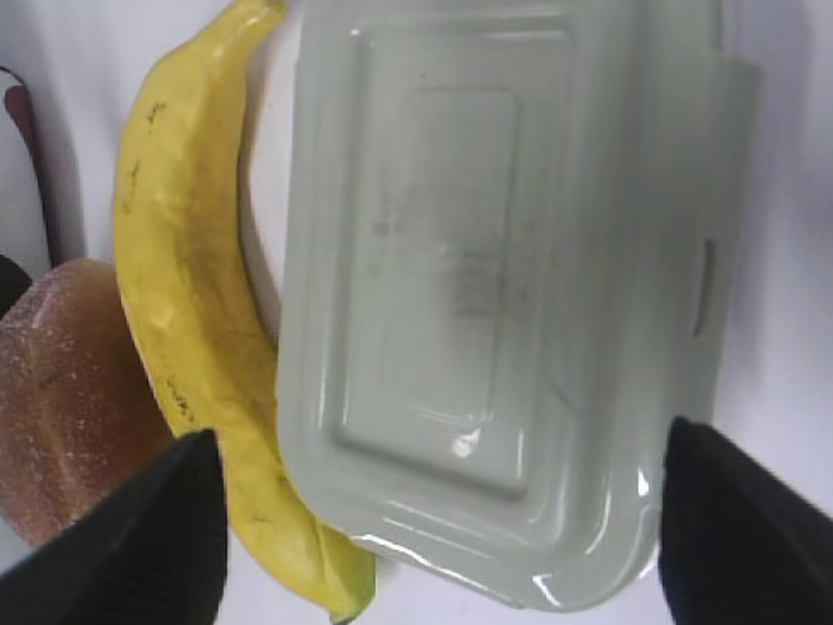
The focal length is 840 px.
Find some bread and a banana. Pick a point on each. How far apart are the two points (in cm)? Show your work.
Bread: at (67, 420), depth ≈ 26.2 cm
Banana: at (203, 347), depth ≈ 25.8 cm
Difference in the image plane ≈ 4.9 cm
Depth difference = 26.2 - 25.8 = 0.4 cm
Distance = √(difference in the image plane² + depth difference²) = √(4.9² + 0.4²) = 4.9 cm
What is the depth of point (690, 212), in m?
0.15
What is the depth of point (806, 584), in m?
0.08
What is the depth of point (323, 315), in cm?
19.3
